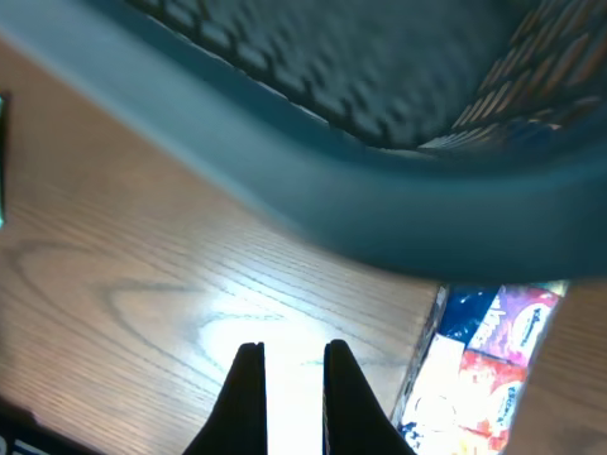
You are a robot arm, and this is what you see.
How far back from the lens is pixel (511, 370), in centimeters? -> 27.5
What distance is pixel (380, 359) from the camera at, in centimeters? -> 35.3
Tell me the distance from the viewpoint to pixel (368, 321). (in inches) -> 13.9
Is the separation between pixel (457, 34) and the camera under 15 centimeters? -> Nope
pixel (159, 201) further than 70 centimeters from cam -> Nope
